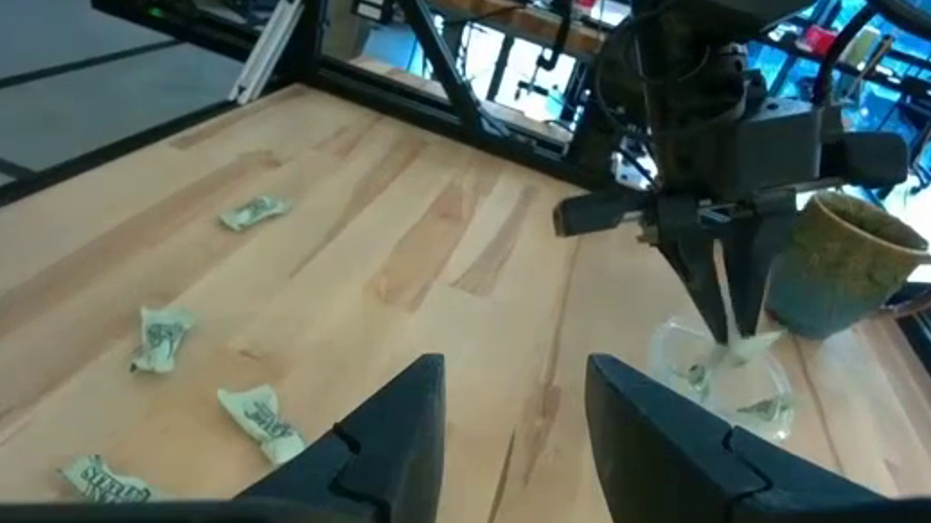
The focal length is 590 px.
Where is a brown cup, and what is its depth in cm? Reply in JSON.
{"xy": [854, 254], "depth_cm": 47.3}
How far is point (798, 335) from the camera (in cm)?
53.4
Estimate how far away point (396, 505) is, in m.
0.062
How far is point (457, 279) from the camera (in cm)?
45.8
